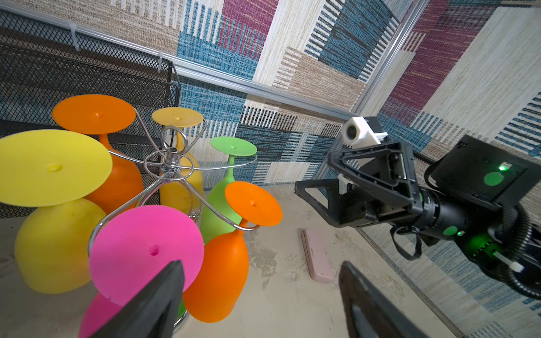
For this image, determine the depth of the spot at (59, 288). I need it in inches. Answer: 8.2
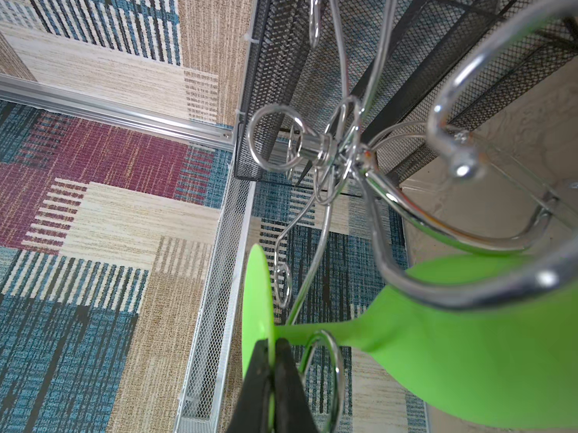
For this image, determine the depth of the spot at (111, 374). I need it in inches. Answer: 15.6
